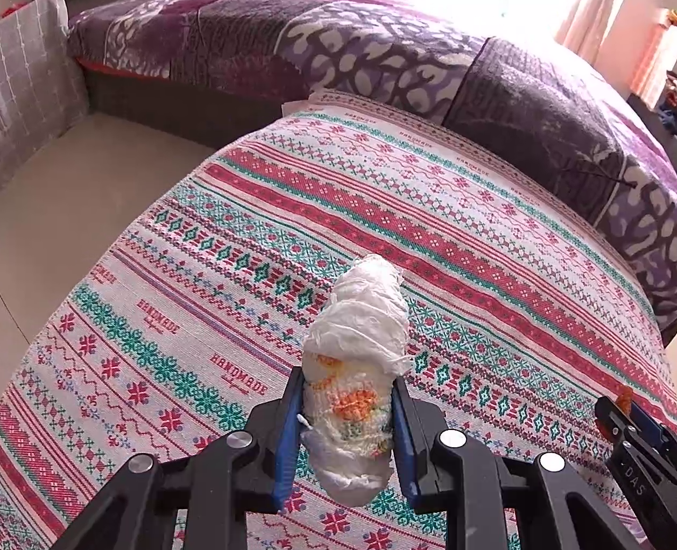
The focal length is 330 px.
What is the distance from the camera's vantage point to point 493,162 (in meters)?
0.36

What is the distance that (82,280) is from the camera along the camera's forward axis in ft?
0.67

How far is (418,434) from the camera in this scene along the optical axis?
0.08 meters

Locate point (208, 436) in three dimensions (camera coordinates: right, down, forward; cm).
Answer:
(-7.6, 9.2, 16.5)

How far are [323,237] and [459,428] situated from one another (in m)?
0.17

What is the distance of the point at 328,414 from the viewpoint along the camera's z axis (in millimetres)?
94

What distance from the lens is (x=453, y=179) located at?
0.31 m

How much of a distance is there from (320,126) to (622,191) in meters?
0.42

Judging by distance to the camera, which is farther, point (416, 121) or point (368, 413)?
point (416, 121)

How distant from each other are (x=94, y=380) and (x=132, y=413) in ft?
0.12

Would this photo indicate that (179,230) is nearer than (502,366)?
No

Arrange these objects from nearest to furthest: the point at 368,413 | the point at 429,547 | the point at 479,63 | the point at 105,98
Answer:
the point at 368,413, the point at 429,547, the point at 479,63, the point at 105,98

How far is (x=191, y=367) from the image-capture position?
0.611ft

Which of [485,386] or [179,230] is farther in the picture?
[179,230]

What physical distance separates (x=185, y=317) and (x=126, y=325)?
4.6 cm

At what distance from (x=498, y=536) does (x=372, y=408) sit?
0.184 ft

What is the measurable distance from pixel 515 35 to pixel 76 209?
124.9 cm

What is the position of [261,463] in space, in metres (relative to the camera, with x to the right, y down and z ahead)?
(-0.019, 0.046, 0.070)

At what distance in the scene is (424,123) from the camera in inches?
15.14

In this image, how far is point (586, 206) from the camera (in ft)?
1.19

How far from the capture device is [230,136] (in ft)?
2.04

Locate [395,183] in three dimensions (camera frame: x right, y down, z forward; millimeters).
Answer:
(51, -84, 292)

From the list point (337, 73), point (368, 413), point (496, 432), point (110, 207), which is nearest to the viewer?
point (368, 413)
